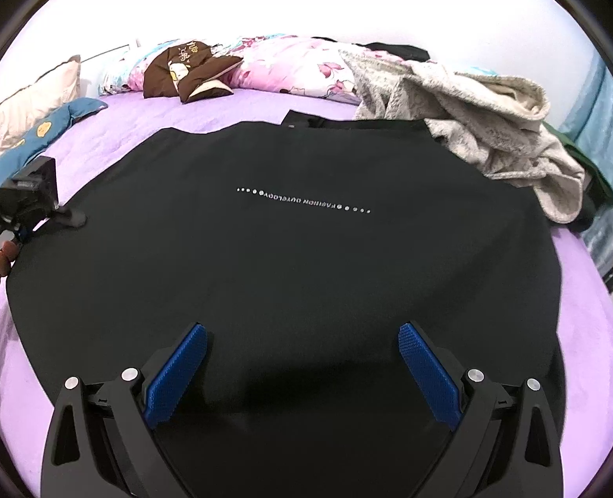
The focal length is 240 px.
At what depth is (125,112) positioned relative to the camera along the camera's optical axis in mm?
545

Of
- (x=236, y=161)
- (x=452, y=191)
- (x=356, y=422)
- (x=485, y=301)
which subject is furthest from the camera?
(x=236, y=161)

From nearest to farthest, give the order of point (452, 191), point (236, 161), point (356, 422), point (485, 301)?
point (356, 422), point (485, 301), point (452, 191), point (236, 161)

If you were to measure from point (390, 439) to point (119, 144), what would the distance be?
26.32 inches

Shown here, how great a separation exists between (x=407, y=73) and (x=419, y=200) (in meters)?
0.237

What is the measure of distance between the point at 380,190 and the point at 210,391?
0.188m

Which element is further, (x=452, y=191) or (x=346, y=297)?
(x=452, y=191)

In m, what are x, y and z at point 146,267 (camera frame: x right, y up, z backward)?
(-0.114, -0.012, -0.147)

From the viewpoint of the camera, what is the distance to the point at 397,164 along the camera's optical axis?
0.205 m

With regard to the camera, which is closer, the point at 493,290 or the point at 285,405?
the point at 285,405

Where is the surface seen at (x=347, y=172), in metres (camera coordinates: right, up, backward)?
(0.036, 0.066, -0.203)

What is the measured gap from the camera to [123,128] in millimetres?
459

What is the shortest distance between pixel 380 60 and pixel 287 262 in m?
0.325

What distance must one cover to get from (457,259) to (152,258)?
0.709ft

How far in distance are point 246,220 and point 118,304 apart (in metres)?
0.114

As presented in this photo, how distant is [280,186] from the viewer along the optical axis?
197mm

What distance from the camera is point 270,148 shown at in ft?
0.746

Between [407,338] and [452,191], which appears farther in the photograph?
[452,191]

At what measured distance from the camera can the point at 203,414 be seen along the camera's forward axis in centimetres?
10.6

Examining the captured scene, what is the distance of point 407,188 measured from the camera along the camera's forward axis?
188 mm

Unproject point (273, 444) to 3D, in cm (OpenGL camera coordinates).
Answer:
(-1.7, -10.5, -9.9)

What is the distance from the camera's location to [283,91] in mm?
602

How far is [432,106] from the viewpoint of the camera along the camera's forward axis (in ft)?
0.787
